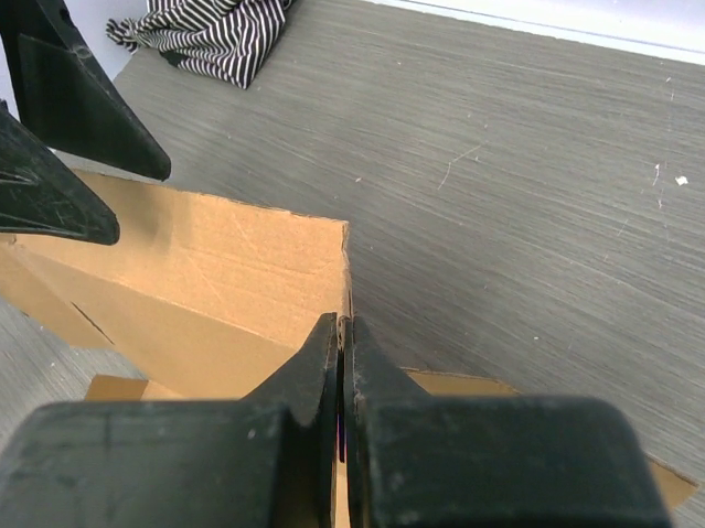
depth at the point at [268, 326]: 7.5 inches
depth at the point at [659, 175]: 13.1 inches
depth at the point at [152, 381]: 15.5 inches
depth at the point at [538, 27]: 16.6 inches
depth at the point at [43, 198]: 6.8 inches
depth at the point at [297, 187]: 17.6 inches
